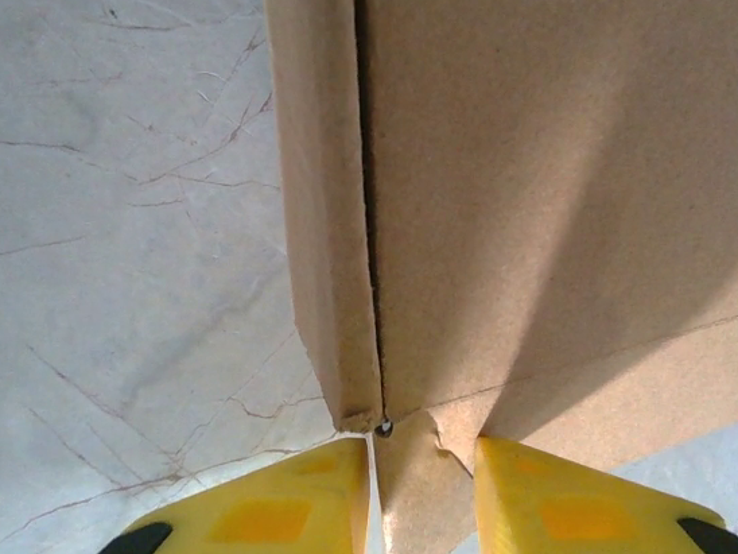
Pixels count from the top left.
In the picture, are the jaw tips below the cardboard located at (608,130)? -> yes
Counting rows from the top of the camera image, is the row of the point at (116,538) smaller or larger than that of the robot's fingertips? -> larger
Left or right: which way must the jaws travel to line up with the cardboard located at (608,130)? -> right
